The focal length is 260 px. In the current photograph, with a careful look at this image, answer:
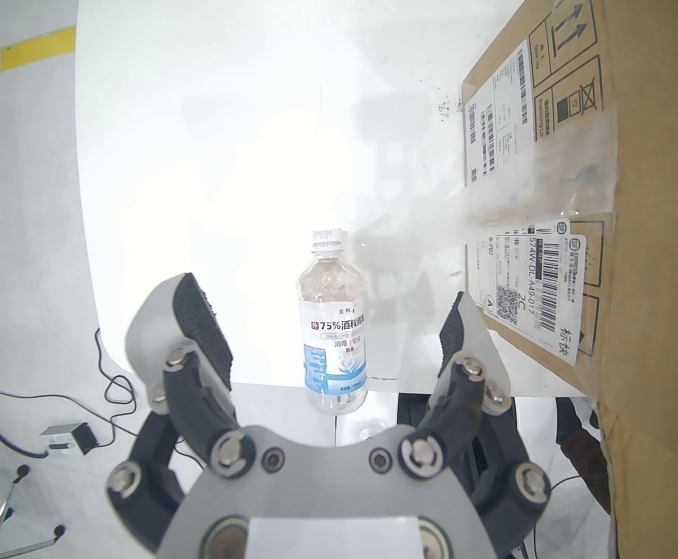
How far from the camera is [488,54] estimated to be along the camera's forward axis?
18.1 centimetres

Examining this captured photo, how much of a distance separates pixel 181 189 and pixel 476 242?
313mm

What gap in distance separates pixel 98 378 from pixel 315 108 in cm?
140.3

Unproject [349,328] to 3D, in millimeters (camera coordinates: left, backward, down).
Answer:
(-19, -232, 42)

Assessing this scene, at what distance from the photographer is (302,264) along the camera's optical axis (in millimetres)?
282

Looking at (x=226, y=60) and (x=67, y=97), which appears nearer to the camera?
(x=226, y=60)

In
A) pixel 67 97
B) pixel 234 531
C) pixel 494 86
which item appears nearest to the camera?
pixel 234 531

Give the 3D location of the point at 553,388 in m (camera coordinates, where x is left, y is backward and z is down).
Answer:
(-0.277, -0.295, 0.131)

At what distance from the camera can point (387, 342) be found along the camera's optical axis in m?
0.294

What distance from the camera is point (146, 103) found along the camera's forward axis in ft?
0.845

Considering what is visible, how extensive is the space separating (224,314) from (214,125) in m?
0.207

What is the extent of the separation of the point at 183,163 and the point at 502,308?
0.343 metres

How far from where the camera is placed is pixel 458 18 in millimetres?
224

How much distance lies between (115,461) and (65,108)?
1.555 metres

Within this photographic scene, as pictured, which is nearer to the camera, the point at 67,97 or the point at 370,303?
the point at 370,303

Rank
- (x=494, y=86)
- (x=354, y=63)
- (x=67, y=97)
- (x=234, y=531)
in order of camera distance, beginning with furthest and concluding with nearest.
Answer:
(x=67, y=97) → (x=354, y=63) → (x=494, y=86) → (x=234, y=531)

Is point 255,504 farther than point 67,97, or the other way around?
point 67,97

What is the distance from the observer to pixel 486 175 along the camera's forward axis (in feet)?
0.683

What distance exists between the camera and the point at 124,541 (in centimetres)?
121.9

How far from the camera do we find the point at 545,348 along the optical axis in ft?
0.507

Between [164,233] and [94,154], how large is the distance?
0.123 meters

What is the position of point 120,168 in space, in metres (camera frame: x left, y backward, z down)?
(0.237, -0.273, -0.130)

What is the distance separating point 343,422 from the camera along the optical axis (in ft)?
2.138
